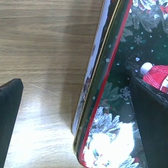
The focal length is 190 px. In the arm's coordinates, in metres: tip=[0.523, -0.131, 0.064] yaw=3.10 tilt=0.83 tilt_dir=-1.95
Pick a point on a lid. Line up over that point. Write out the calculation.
Lid: pixel (165, 44)
Going straight down, the gripper lands at: (59, 72)
Error right in the image ≈ 0.074 m
Error up in the image ≈ 0.029 m
Image right, in the arm's axes = (cos(yaw), sin(yaw)) = (cos(3.10), sin(3.10)) = (-0.999, 0.042)
Image up, in the arm's axes = (-sin(yaw), cos(yaw)) = (-0.042, -0.999)
Move = error right × image right + error up × image up = 0.074 × (-0.999, 0.042) + 0.029 × (-0.042, -0.999) = (-0.075, -0.026) m
Goal = tip + move = (0.523, -0.131) + (-0.075, -0.026) = (0.448, -0.157) m
Length of the move = √((-0.075)² + (-0.026)²) = 0.079 m
Lined up to begin with (within 0.02 m)? 0.079 ≥ 0.02, so no
